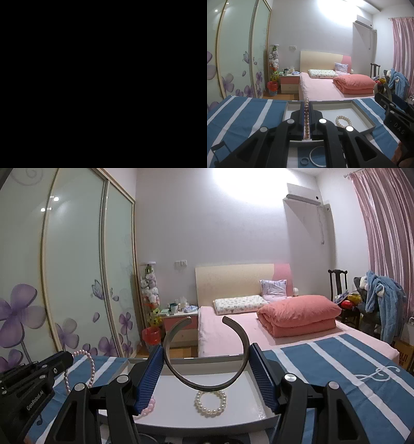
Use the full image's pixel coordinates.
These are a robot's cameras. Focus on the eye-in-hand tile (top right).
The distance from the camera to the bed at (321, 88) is 5 ft.
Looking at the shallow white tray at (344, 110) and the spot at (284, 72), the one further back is the spot at (284, 72).
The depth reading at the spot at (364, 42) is 7 ft.
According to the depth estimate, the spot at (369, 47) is 8 ft from the camera.
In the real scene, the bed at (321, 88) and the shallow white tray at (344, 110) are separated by 3 ft, point to point.
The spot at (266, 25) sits 5 ft from the camera.
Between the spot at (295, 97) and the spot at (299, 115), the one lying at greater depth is the spot at (295, 97).
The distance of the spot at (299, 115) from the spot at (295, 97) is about 6 ft.
